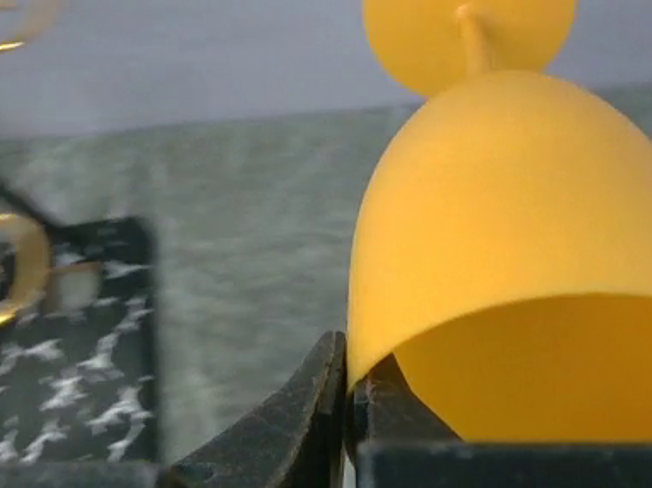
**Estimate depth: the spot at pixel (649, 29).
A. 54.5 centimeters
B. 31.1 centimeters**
A

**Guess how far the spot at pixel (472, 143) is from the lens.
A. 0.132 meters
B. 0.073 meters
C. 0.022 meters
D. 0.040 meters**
A

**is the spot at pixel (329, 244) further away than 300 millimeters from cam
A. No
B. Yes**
B

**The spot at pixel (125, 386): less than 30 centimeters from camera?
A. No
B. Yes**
A

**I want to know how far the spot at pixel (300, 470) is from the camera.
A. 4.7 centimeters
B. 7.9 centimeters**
B

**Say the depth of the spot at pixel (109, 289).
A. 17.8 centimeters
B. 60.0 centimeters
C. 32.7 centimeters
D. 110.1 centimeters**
B

